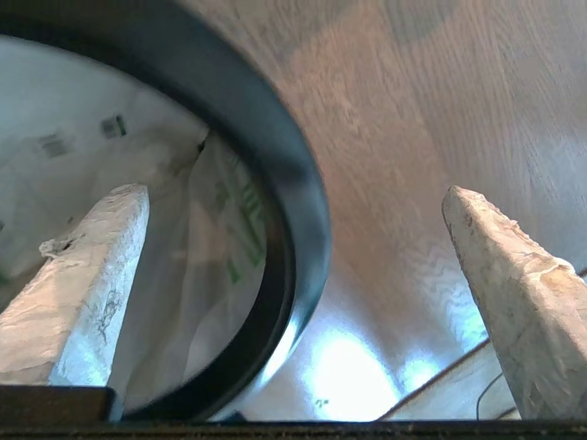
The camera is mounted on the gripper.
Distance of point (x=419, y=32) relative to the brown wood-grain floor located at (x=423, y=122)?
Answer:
~12.6 centimeters.
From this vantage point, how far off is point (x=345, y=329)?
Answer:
~76.3 centimeters.
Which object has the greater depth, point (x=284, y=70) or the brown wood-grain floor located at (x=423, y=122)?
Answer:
The brown wood-grain floor located at (x=423, y=122).
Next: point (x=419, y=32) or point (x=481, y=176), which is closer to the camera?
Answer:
Point (x=419, y=32).
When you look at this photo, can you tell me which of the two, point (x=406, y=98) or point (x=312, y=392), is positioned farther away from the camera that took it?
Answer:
Point (x=312, y=392).
